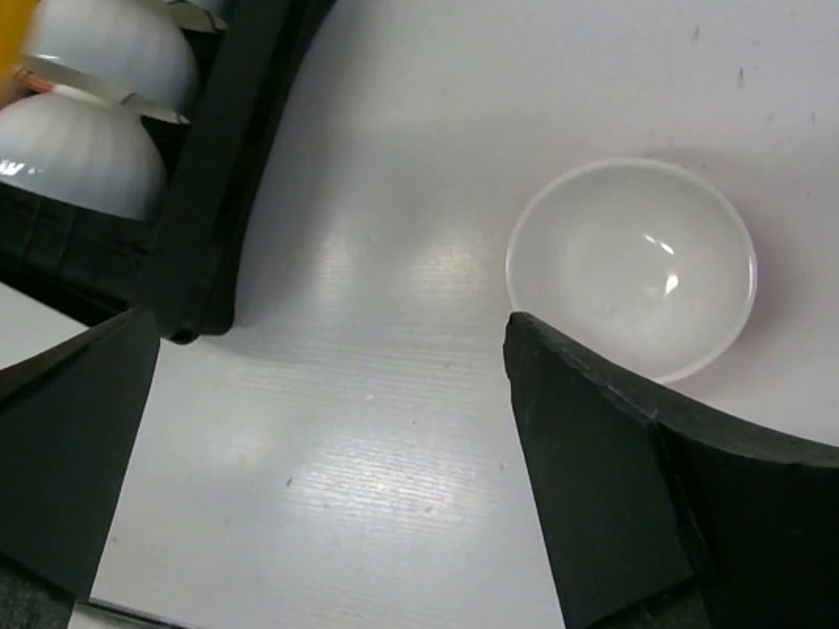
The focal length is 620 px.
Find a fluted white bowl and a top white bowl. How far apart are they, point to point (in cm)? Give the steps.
Fluted white bowl: at (73, 150), depth ≈ 34.9 cm
Top white bowl: at (630, 255), depth ≈ 36.0 cm
Gap in the image plane ≈ 32.7 cm
Depth gap = 36.0 - 34.9 = 1.1 cm
Straight-line distance = √(gap in the image plane² + depth gap²) = √(32.7² + 1.1²) = 32.7 cm
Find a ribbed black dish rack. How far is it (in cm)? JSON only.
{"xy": [90, 263], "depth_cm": 48.1}
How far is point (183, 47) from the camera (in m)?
0.383
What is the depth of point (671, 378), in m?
0.332
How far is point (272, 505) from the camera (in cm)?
42.7
